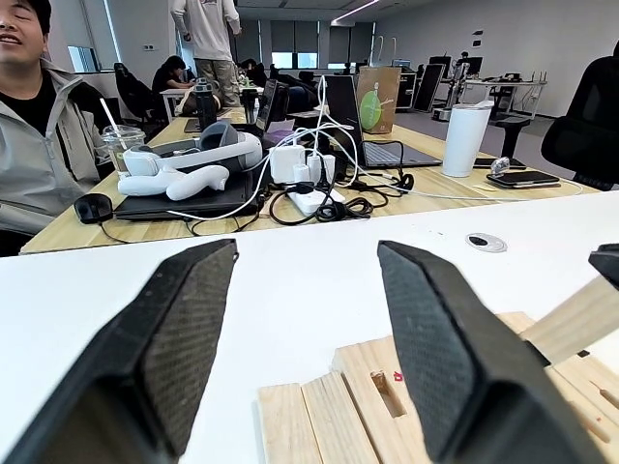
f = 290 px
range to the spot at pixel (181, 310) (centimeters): 6.6
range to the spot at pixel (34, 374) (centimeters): 26.3
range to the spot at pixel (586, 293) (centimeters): 15.8
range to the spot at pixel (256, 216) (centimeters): 56.5
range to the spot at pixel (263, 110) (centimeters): 99.8
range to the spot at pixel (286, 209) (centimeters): 59.5
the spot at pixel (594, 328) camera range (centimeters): 15.7
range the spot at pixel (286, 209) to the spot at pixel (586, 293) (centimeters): 48.6
